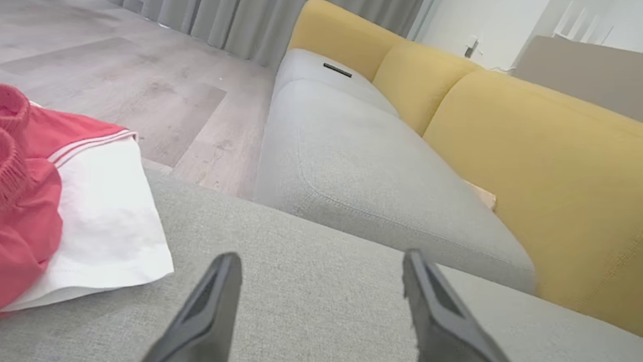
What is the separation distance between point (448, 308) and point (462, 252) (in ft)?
2.40

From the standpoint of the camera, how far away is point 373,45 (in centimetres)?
290.2

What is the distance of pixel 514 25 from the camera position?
6.726 ft

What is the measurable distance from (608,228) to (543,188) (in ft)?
0.73

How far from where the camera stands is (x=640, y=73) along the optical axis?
49.67 inches

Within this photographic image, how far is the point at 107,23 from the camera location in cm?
282.7

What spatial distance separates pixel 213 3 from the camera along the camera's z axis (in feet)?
11.77

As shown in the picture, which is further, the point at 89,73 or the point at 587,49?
the point at 89,73

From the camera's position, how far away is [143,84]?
195.0cm

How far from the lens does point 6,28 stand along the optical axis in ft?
6.15

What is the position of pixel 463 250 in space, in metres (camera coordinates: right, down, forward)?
(0.269, 0.132, 0.766)

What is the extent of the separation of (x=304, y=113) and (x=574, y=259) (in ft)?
2.44

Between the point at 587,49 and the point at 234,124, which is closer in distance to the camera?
the point at 587,49

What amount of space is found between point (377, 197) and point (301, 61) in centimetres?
158.2

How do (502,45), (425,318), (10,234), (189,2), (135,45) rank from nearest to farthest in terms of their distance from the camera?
1. (425,318)
2. (10,234)
3. (502,45)
4. (135,45)
5. (189,2)

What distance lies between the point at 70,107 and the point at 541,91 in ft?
5.01

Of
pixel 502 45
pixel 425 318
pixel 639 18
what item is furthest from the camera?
pixel 502 45

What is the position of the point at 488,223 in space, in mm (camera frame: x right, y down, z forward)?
(371, 95, 902)

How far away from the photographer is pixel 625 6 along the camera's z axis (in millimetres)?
1789

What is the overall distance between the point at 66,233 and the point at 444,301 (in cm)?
25.4

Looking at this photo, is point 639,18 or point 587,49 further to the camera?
point 639,18

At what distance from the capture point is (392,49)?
110.94 inches

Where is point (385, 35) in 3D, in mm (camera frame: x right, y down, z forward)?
(438, -985, 2919)
